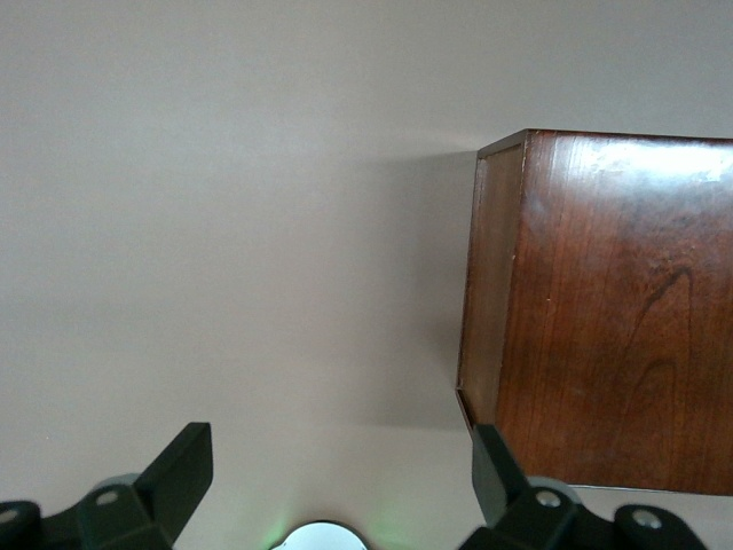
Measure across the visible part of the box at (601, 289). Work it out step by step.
Physical size ~ 33.8 cm
Endpoints: (591, 483), (610, 134)
Size in the image = sqrt((610 - 591)**2 + (483 - 134)**2) = 350 px
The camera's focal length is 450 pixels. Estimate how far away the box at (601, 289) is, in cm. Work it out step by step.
Depth = focal length * physical size / size in the image = 450 * 33.8 / 350 = 43.5 cm
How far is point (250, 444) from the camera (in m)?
0.685
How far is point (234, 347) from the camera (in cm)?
65.6
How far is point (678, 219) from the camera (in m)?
0.395
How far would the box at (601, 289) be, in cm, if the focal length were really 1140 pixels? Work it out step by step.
Depth = focal length * physical size / size in the image = 1140 * 33.8 / 350 = 110.1 cm
